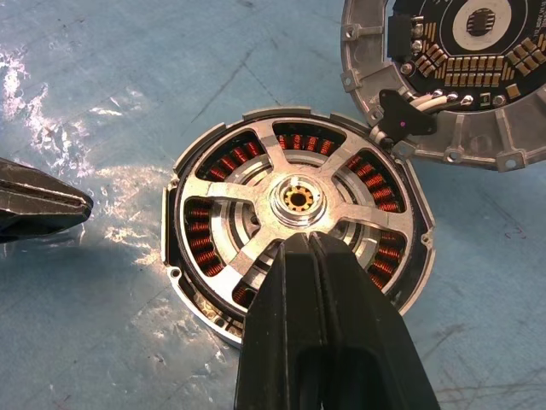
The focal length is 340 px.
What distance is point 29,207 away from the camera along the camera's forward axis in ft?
0.365

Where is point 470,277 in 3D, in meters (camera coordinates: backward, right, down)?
(-0.143, 0.085, 0.030)

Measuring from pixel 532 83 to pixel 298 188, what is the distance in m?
0.079

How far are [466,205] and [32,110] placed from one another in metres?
0.228

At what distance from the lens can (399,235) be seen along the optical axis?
0.385 feet

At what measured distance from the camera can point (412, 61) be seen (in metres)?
0.119

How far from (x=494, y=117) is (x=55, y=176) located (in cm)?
18.5

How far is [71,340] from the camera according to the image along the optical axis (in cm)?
12.8

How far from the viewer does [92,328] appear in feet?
0.427

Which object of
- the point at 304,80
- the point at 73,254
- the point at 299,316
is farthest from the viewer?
the point at 304,80

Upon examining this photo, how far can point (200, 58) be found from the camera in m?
0.201

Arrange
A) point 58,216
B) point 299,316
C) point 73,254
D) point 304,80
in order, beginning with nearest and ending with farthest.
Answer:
point 299,316
point 58,216
point 73,254
point 304,80

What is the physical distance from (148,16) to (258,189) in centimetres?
17.2

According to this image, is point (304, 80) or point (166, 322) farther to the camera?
point (304, 80)

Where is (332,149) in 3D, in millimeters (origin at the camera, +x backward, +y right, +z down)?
(-133, 25, -22)

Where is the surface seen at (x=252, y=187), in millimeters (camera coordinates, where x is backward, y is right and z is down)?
(-118, -6, -7)

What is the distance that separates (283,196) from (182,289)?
0.153 ft

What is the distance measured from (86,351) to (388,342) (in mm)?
117

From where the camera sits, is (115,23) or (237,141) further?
(115,23)

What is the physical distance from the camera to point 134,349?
0.418ft

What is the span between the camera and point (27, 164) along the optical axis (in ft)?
0.537

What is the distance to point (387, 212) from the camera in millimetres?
117

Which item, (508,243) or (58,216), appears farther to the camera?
(508,243)
